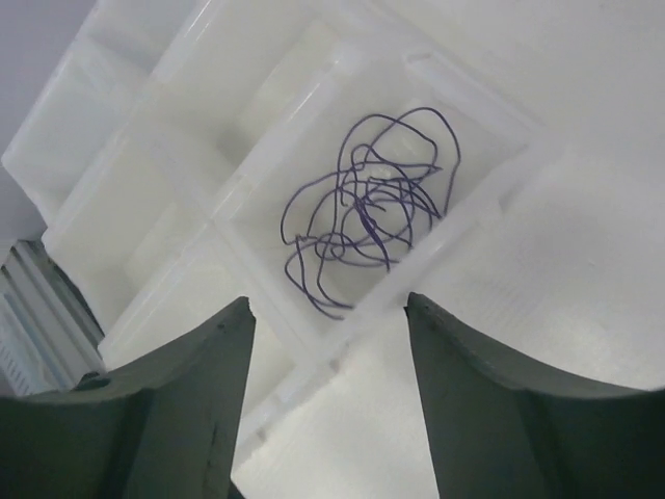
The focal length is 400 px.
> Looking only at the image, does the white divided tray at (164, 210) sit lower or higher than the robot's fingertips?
The white divided tray at (164, 210) is higher in the image.
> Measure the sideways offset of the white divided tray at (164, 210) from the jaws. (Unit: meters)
0.160 meters to the left to line up with the white divided tray at (164, 210).
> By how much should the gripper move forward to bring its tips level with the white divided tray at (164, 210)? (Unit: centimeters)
About 19.7 centimeters.
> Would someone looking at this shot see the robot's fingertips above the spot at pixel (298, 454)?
Yes.
